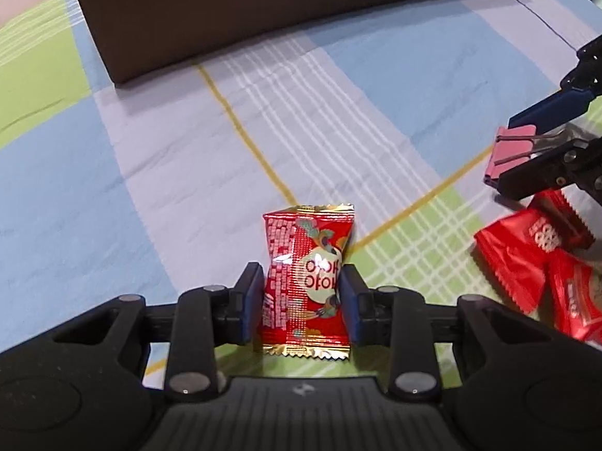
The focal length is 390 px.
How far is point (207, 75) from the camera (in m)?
0.227
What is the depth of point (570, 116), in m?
0.173
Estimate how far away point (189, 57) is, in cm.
23.5
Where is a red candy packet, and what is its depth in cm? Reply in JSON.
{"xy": [303, 321], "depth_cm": 14.5}
